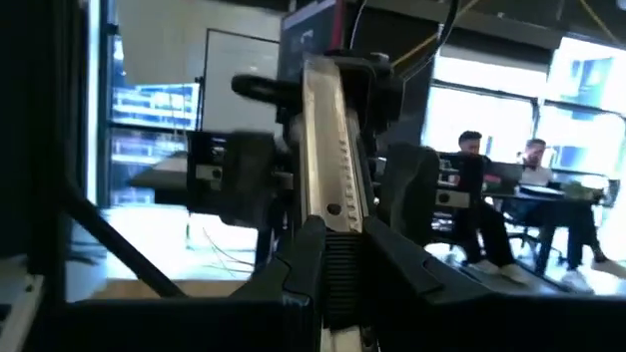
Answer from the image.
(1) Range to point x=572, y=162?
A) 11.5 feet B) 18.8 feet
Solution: A
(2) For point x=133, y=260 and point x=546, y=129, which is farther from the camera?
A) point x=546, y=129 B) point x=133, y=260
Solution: A
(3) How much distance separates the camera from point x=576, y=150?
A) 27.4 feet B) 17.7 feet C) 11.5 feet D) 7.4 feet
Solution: C
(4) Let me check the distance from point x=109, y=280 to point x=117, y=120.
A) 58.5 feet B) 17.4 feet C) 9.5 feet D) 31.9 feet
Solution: C
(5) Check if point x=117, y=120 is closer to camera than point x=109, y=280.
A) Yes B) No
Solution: B
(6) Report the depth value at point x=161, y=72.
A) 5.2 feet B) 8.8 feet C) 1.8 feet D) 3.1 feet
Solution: B
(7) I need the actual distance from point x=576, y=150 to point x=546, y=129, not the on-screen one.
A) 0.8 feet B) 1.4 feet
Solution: B
